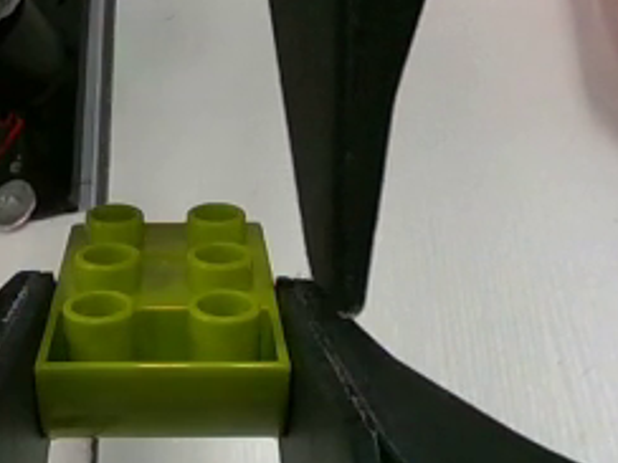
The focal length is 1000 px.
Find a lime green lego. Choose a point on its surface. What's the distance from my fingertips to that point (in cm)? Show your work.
Where the fingertips would meet: at (163, 295), depth ≈ 14.9 cm
Lime green lego: at (163, 347), depth ≈ 13.1 cm
Forward = object depth - fingertip depth = 13.1 - 14.9 = -1.8 cm
Right of the fingertips ≈ 0.0 cm
Down from the fingertips ≈ 0.4 cm
Straight-line distance = √(forward² + right² + down²) = √((-1.8)² + 0.0² + 0.4²) = 1.8 cm
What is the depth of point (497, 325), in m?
0.417
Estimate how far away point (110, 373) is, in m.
0.122
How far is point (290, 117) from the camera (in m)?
0.183
